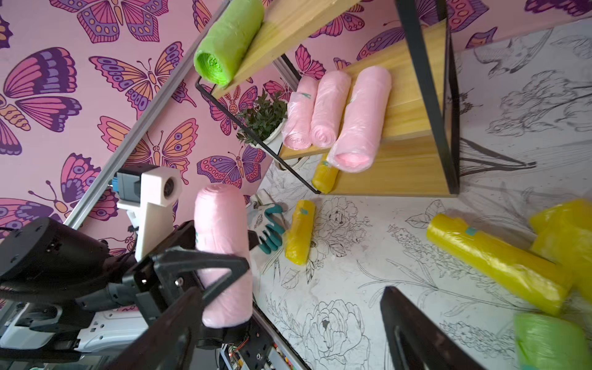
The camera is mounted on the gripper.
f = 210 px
Prompt: In the photo, does the yellow roll at [325, 174] appear to the left of the hand? Reply YES or NO.
Response: NO.

Prompt: Robot self-check: advance 7 inches in gripper direction; still short of the yellow roll at [325, 174]? Reply YES or NO.
Response: YES.

